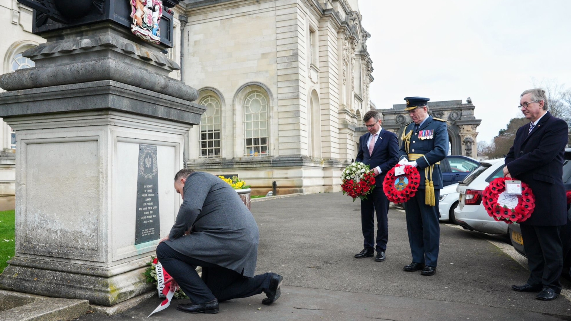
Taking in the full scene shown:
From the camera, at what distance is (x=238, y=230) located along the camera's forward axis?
4119 millimetres

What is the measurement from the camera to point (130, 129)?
4.50 metres

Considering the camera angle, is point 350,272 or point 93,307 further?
point 350,272

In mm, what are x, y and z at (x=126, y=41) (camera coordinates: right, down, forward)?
(-1641, -1228, 4731)

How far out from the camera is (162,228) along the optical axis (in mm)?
4963

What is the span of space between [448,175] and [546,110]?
9.20 meters

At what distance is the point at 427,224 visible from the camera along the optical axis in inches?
228

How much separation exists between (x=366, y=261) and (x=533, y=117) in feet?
9.50

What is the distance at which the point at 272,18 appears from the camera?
25290 millimetres

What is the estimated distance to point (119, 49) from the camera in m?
4.56

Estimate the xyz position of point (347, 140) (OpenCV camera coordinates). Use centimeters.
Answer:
(439, -142, 3241)

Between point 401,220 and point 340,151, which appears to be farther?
point 340,151

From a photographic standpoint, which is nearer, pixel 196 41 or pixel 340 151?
pixel 196 41

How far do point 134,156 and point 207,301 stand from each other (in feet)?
5.22

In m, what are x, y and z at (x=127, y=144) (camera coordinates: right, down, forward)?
(-1.54, -0.16, 4.47)

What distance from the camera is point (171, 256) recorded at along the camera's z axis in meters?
4.08

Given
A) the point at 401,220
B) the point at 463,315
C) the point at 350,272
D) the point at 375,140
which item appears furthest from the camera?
the point at 401,220

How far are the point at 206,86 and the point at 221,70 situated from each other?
1.33 metres

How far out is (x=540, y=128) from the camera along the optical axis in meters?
4.90

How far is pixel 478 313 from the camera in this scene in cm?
418

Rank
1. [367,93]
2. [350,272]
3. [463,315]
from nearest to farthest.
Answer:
[463,315] < [350,272] < [367,93]

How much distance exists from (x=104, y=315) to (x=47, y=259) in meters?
0.98

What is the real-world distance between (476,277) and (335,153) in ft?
82.1
